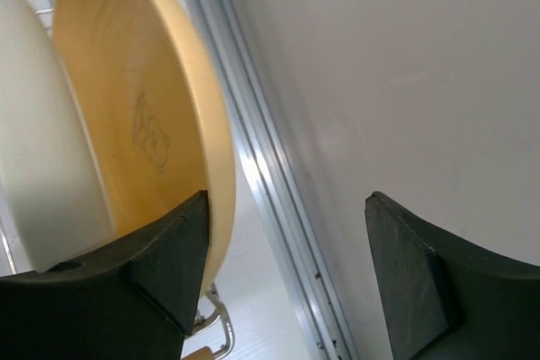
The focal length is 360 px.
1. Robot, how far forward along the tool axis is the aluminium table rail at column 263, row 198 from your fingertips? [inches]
~5.3 inches
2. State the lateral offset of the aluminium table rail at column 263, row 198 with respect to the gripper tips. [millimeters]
32 millimeters to the left
